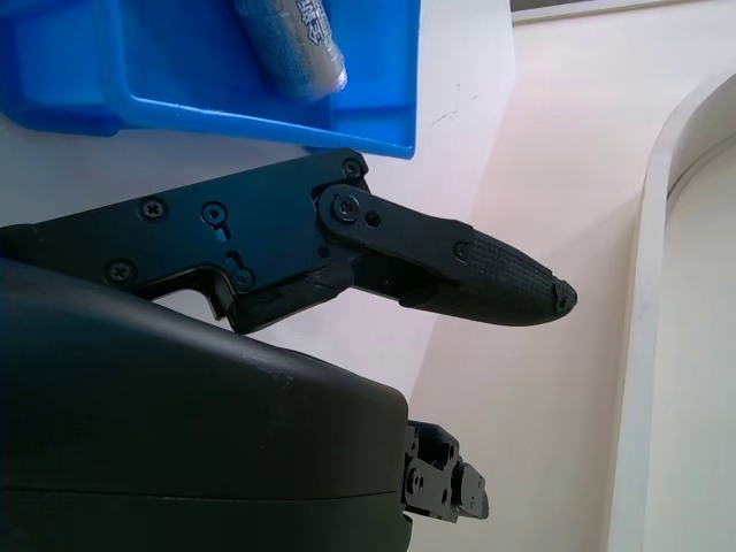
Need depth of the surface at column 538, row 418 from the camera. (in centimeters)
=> 80.9
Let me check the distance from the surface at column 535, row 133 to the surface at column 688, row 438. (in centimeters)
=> 70.3
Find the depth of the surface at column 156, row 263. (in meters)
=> 0.076
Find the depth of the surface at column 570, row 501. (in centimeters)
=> 73.3
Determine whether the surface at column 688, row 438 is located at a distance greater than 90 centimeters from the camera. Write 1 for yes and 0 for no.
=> 0
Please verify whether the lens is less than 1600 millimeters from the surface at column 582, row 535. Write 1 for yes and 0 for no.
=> 1
